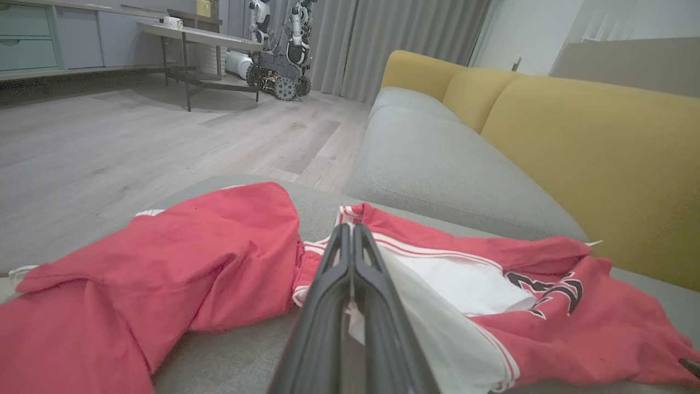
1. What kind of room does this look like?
A living room
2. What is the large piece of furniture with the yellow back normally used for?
Sitting or lounging on
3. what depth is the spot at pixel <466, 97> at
In this image, the depth of the spot at pixel <466, 97> is roughly 1.81 metres.
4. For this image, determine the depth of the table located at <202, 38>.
The camera is separated from the table located at <202, 38> by 1.55 metres.
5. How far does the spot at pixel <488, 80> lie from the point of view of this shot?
In this image, the depth of the spot at pixel <488, 80> is roughly 1.58 metres.
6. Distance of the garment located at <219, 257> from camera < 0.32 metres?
Yes
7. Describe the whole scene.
A dark gripper points toward red and white clothing lying crumpled on a grey cushioned surface. A sofa with a yellow back and grey seat is on the right. Across the pale wood floor are a low table, a cabinet, grey curtains and what looks like a wheeled robot with white arms.
